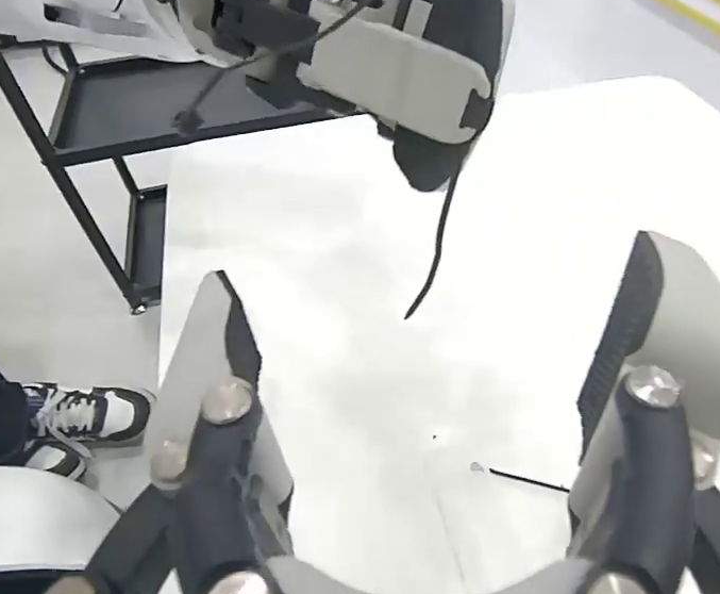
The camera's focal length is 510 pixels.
Prompt: So how far away from us is pixel (54, 539) in this picture?
Response: 526 mm.

Prompt: Identify the one closer to the camera: pixel (719, 254) or pixel (218, 572).
Response: Pixel (218, 572).

Prompt: How far is pixel (708, 48) to pixel (647, 268)?
Response: 1905 mm.

Prompt: Is it pixel (649, 10) or pixel (647, 268) that's closer to the camera?
Response: Pixel (647, 268).

Prompt: What is the true 3D distance from pixel (54, 539) to pixel (565, 44)?
Response: 1664 mm.

Prompt: Compute the depth of pixel (565, 44) in camera coordinates.
Response: 1478 mm.

Prompt: Estimate how far from the lens pixel (708, 48) is.
Response: 1428 mm.

